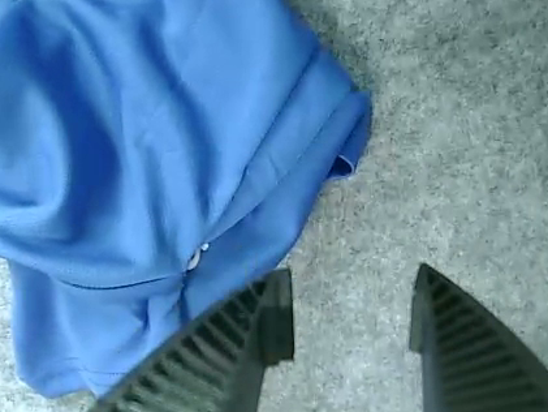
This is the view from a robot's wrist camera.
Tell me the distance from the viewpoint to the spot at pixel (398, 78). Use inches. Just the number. 8.7
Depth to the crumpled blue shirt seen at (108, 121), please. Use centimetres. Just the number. 21.0
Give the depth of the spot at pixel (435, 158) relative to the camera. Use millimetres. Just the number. 225
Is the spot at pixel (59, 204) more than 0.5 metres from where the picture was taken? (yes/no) no
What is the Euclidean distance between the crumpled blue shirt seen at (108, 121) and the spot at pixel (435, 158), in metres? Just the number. 0.122
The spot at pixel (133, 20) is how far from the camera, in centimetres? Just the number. 21.3
